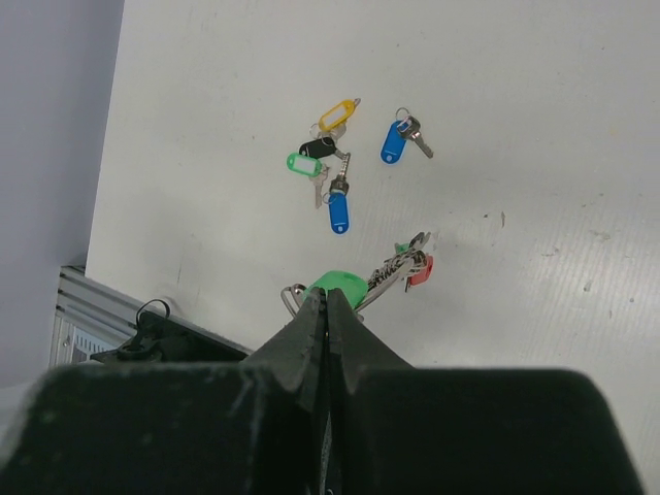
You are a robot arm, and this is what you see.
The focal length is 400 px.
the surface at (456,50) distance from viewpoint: 0.415 meters
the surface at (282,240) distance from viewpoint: 0.508 meters
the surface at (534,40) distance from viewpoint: 0.384 meters
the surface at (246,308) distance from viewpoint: 0.533 meters
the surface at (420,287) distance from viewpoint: 0.436 meters
